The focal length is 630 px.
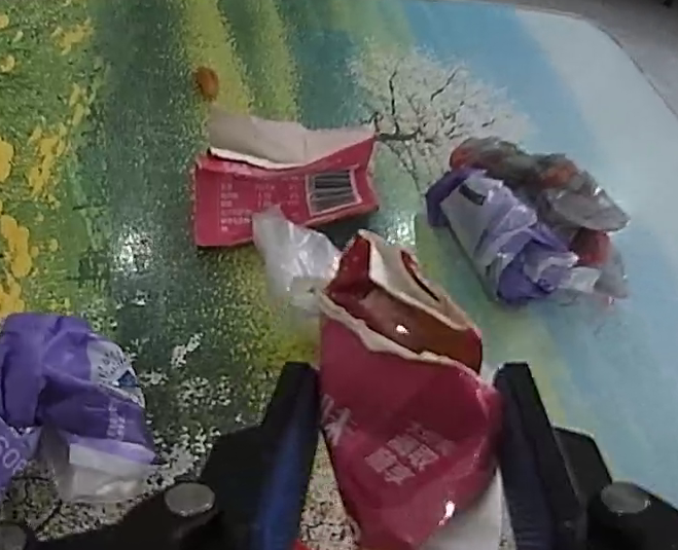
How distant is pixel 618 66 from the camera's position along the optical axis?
38.4cm

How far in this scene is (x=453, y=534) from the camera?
0.101 m

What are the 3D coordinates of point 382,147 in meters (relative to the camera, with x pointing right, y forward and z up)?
(0.019, 0.283, 0.058)

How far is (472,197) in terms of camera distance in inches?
9.27

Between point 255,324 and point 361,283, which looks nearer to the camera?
point 361,283

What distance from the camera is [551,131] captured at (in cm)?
32.0

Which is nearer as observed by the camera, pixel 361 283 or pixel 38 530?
pixel 361 283

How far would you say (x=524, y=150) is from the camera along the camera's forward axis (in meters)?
0.305

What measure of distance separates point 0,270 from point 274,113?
5.51 inches

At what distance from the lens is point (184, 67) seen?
11.24 inches

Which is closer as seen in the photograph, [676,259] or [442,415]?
[442,415]

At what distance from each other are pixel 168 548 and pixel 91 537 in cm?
1.7

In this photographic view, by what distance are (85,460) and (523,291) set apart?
16.4cm

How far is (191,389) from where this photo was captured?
20.0 cm

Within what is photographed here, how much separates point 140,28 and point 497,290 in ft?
0.714

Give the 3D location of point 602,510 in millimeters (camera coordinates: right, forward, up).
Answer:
(32, 71, -31)

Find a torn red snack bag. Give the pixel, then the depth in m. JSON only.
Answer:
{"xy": [405, 395], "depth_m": 0.104}

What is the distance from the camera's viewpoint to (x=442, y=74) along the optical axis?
1.074 ft
